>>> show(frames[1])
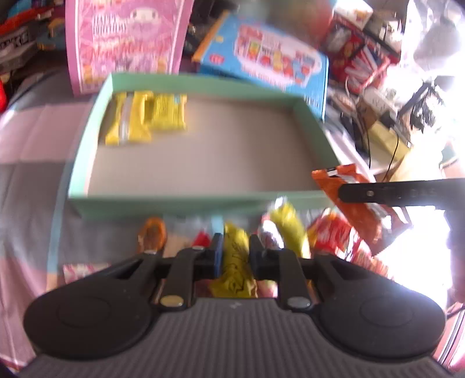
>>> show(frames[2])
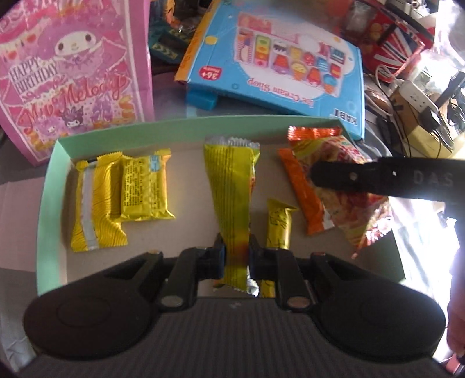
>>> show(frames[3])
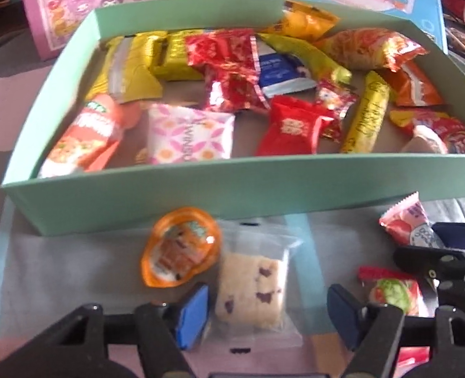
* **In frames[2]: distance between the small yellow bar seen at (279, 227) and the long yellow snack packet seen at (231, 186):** 10.6cm
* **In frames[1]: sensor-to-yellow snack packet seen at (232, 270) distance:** 12.3cm
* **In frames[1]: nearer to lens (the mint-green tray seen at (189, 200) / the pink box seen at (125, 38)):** The mint-green tray
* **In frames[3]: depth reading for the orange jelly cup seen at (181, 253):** 16.3cm
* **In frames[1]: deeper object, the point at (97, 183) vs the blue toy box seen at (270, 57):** The blue toy box seen at (270, 57)
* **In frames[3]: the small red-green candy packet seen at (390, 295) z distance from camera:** 15.3cm
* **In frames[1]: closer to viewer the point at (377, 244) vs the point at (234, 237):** The point at (234, 237)
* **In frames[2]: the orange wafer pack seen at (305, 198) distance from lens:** 25.0cm
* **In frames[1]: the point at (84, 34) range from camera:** 21.5cm
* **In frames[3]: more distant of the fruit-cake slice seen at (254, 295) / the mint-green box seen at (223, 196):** The mint-green box
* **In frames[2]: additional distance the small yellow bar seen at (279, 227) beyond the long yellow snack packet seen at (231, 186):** 8.5cm
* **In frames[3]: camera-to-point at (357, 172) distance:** 16.7cm
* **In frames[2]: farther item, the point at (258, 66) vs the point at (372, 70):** The point at (372, 70)
